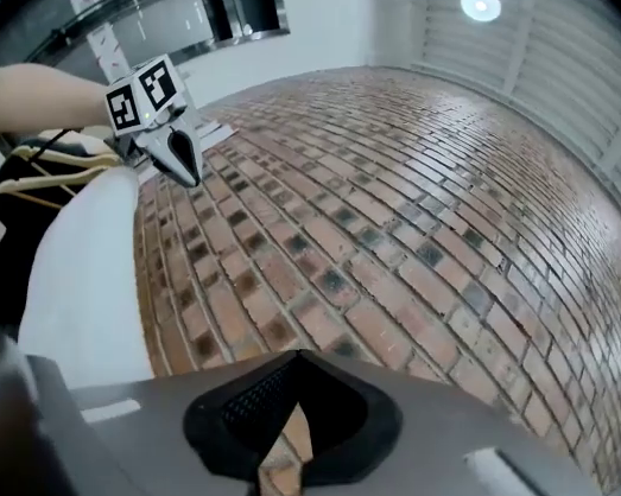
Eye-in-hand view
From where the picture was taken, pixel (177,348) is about 25.1 cm away.
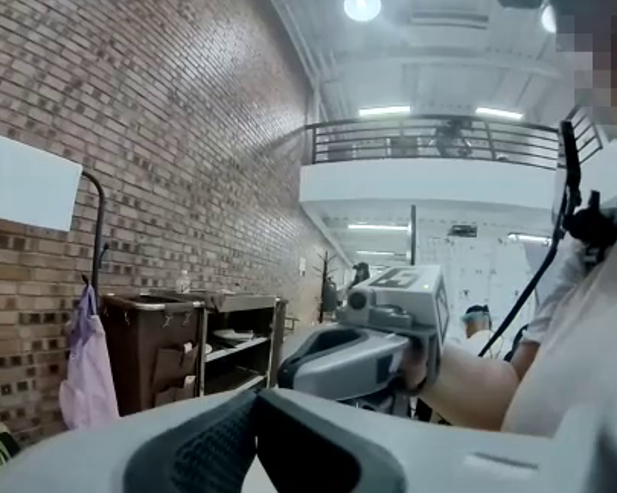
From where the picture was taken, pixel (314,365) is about 13.3 cm away.
